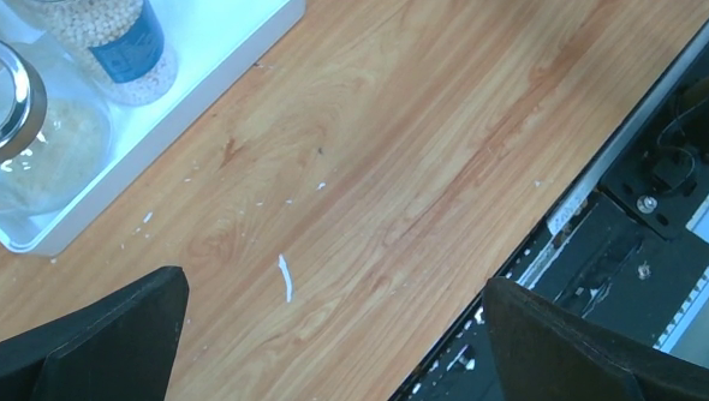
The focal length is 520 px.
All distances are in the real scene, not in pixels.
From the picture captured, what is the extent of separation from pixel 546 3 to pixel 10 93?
388mm

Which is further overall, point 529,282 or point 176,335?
point 529,282

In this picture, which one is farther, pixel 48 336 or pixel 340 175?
pixel 340 175

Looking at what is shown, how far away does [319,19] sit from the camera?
0.405m

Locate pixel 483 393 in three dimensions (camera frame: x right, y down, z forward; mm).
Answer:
(91, 137, 365)

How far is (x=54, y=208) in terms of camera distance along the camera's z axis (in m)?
0.322

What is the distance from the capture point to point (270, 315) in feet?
1.178

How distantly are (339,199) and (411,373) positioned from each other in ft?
0.441

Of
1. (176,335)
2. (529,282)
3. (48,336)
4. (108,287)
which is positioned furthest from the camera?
(529,282)

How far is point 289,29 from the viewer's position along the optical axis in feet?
1.315

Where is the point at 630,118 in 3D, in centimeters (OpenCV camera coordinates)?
(21.9, -6.5, 42.1)

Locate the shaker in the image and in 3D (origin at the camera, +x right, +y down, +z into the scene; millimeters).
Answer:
(85,10), at (-136, -97, 260)

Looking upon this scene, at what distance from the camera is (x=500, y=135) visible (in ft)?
1.327

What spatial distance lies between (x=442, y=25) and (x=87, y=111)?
0.880 feet

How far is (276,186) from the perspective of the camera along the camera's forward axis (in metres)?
0.377

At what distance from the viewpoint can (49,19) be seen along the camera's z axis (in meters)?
0.264

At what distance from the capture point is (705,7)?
0.447 meters

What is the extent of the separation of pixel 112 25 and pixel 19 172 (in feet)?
0.313
